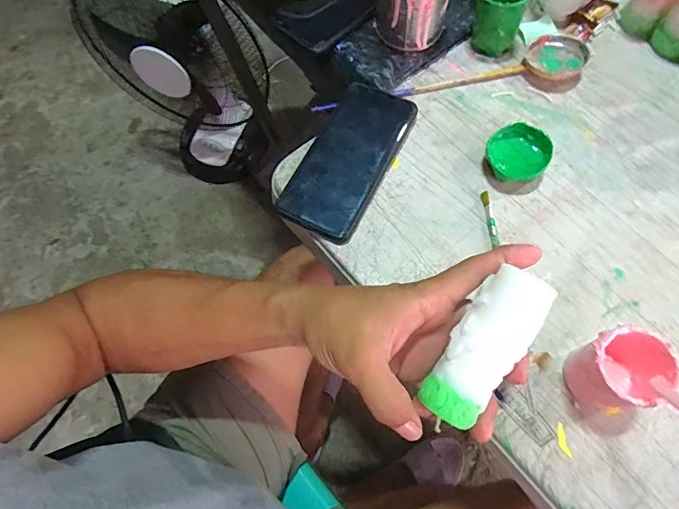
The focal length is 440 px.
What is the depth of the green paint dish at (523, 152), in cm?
39.9
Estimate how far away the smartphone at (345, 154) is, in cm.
41.6
